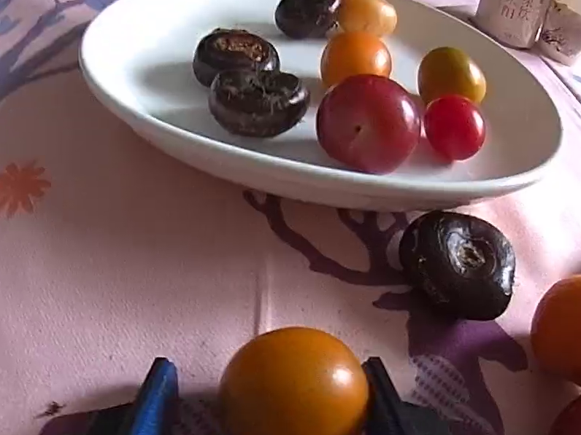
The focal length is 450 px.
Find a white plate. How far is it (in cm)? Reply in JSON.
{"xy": [141, 44], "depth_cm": 22.1}
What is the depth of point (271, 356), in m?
0.10
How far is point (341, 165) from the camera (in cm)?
17.7
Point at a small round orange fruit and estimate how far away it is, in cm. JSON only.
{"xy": [295, 392], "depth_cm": 9.5}
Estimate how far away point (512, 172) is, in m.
0.18
